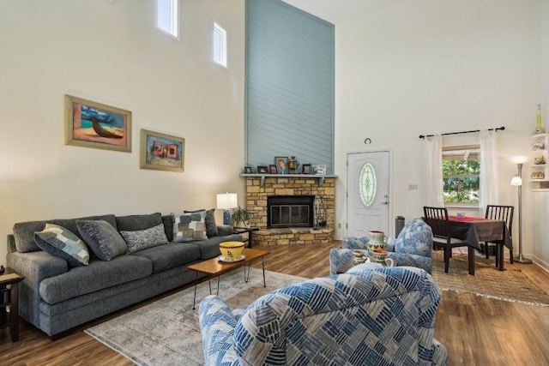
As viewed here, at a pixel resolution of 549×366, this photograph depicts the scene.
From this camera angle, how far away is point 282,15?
648 cm

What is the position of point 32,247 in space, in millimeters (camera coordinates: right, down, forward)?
(-2266, 602, 2627)

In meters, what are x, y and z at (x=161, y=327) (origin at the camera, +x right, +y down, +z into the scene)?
(-0.97, 1.25, 2.42)

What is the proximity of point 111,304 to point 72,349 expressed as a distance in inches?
20.2

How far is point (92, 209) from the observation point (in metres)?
3.42

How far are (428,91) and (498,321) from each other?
14.4 feet

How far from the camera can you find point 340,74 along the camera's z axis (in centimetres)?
656

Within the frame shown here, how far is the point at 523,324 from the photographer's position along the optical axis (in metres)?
2.53

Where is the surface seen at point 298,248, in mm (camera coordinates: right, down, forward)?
(476, 1315, 5668)

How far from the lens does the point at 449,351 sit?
6.96 ft

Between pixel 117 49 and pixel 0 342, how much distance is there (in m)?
3.38

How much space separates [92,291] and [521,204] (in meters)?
6.21

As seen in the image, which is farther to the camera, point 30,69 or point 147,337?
point 30,69

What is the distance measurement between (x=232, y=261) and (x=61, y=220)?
5.96 ft

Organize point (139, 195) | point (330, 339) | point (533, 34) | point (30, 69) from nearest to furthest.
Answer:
point (330, 339), point (30, 69), point (139, 195), point (533, 34)

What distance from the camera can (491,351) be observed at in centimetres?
213

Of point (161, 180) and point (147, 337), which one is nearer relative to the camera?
point (147, 337)

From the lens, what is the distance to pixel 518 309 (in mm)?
2826

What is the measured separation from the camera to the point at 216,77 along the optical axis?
5426 mm

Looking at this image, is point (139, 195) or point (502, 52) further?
point (502, 52)

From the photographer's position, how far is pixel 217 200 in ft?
16.2

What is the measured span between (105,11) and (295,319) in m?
4.41

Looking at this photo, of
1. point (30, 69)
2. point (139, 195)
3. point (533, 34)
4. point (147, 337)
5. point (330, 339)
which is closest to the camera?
point (330, 339)
